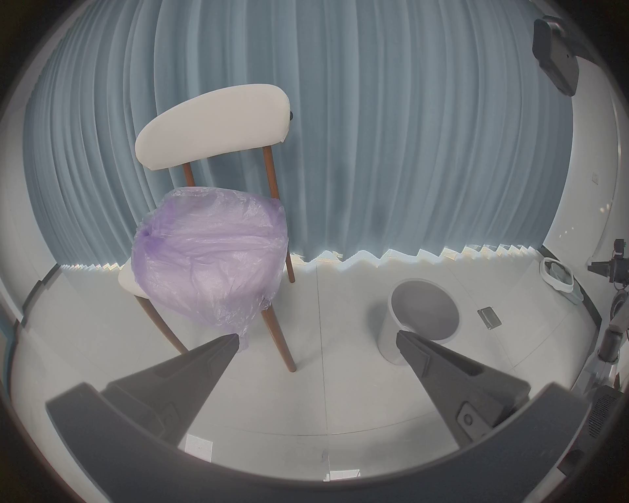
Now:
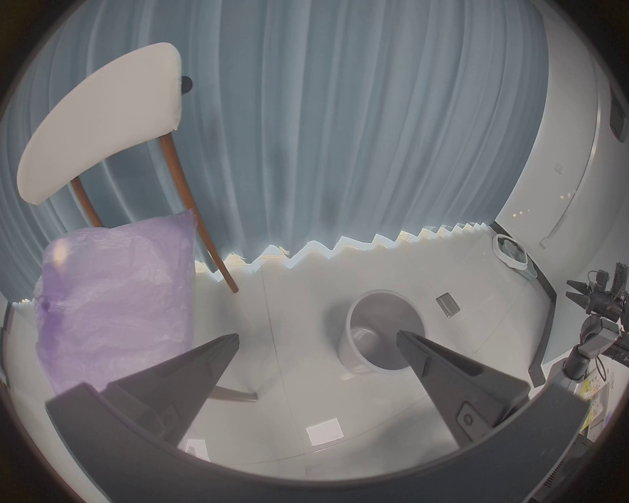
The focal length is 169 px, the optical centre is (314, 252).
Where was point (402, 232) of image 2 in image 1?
[446, 248]
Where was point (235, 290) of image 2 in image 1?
[292, 281]
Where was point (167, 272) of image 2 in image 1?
[269, 222]
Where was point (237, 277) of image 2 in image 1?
[295, 271]
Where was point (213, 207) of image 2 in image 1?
[286, 210]
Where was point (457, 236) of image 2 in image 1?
[502, 257]
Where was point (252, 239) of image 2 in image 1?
[313, 240]
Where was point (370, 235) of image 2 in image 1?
[415, 249]
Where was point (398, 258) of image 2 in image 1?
[441, 272]
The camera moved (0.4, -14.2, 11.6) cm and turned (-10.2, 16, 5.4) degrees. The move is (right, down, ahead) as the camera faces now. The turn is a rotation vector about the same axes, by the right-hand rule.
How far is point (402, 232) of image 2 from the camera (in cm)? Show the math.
Same point in image 1: (446, 248)
Lens distortion: too large to triangulate
Depth by eye ≈ 103.4 cm
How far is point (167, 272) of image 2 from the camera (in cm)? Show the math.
Same point in image 1: (269, 222)
Lens distortion: too large to triangulate
Depth by eye ≈ 19.4 cm
